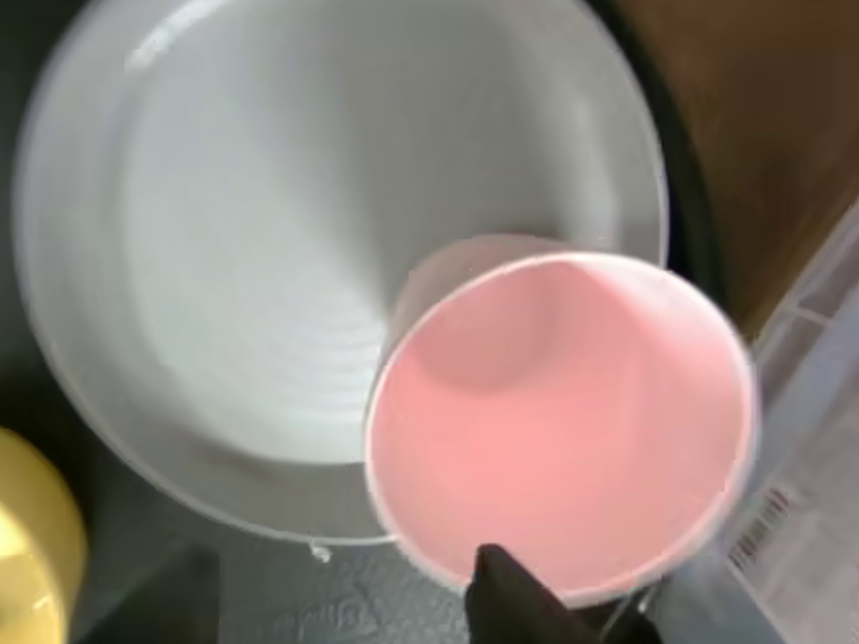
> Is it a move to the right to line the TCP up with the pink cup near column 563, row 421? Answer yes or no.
yes
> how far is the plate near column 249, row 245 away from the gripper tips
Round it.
13 cm
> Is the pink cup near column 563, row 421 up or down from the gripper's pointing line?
down
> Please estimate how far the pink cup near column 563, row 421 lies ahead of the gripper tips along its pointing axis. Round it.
9 cm
